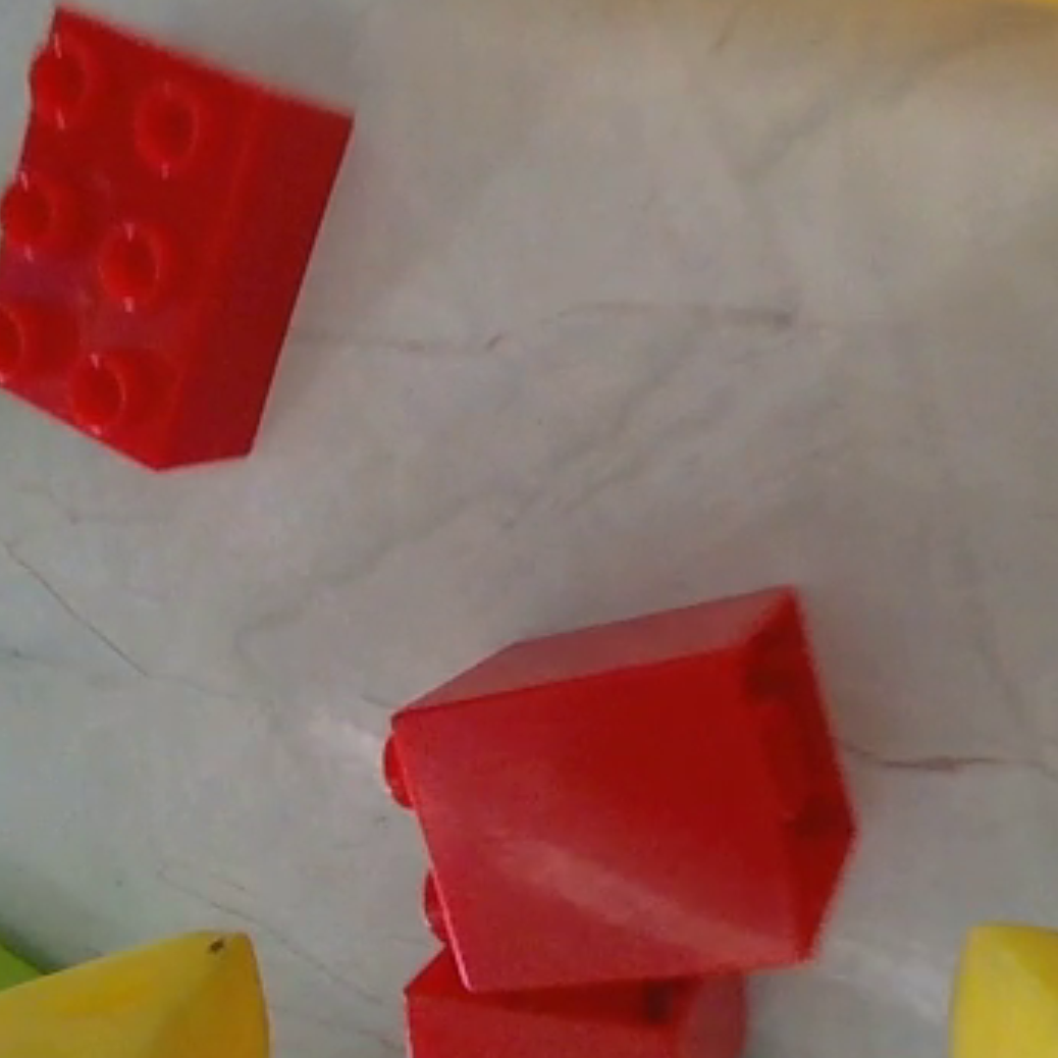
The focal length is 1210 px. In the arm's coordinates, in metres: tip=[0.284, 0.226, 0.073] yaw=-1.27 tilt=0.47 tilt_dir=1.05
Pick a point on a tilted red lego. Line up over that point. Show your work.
Tilted red lego: at (616, 787)
Where the gripper would land: (688, 871)
Error right in the image ≈ -0.007 m
Error up in the image ≈ 0.008 m
Image right, in the arm's axes = (cos(yaw), sin(yaw)) = (cos(-1.27), sin(-1.27)) = (0.296, -0.955)
Image up, in the arm's axes = (-sin(yaw), cos(yaw)) = (0.955, 0.296)
Move = error right × image right + error up × image up = -0.007 × (0.296, -0.955) + 0.008 × (0.955, 0.296) = (0.006, 0.009) m
Target = tip + move = (0.284, 0.226) + (0.006, 0.009) = (0.290, 0.235) m
Distance to move = √(0.006² + 0.009²) = 0.011 m
Lined up to begin with (within 0.02 m)? 0.011 < 0.02, so yes
